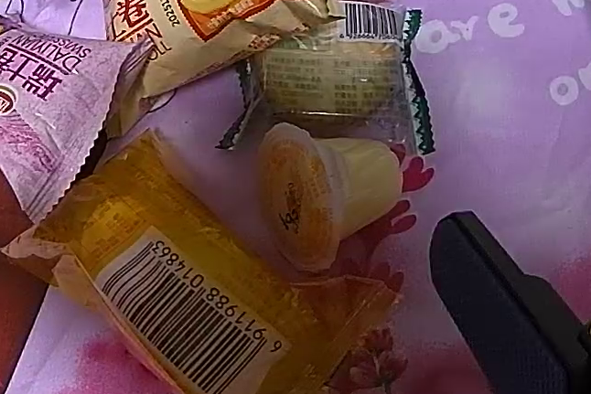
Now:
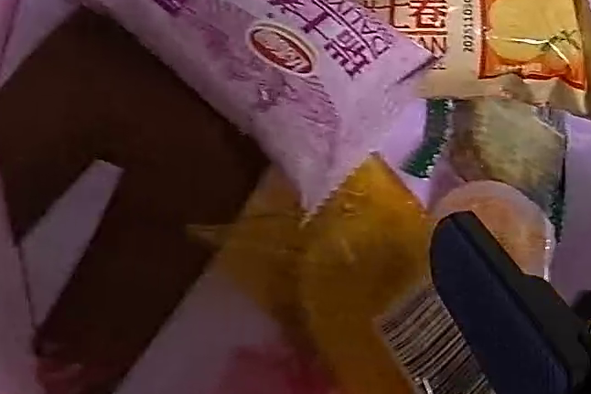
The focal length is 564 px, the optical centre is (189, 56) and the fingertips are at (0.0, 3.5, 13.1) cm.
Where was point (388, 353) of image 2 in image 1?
[116, 313]
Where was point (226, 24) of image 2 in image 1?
out of view
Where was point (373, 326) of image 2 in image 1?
[102, 295]
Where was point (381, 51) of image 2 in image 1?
[72, 67]
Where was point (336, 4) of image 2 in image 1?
[38, 47]
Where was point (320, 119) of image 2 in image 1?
[19, 140]
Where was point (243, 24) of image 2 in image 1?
out of view
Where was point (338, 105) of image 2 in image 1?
[33, 124]
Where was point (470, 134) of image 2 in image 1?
[263, 88]
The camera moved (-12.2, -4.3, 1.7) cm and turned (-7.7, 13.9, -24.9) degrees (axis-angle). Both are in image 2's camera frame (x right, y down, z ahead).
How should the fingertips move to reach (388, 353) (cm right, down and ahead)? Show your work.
In image 1: (116, 313)
Lens distortion: too large to triangulate
Estimated depth ≈ 11.5 cm
Right of the camera ≈ 4.7 cm
Down from the camera ≈ 7.1 cm
Offset = (right, down, depth) − fingertips = (4.7, 7.1, 11.5) − (0.0, 3.5, 13.1) = (4.7, 3.6, -1.6) cm
Between the fingers? no
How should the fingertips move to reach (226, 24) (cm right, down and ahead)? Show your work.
In image 1: out of view, so can't triangulate
Estimated depth ≈ 14.4 cm
Right of the camera = (x − centre x) × depth / focal length = (226 − 189) × 14.4 / 564 = 0.9 cm
Down from the camera = (y − centre y) × depth / focal length = (24 − 56) × 14.4 / 564 = -0.8 cm
Offset = (right, down, depth) − fingertips = (0.9, -0.8, 14.4) − (0.0, 3.5, 13.1) = (0.9, -4.3, 1.3) cm
Between the fingers? no
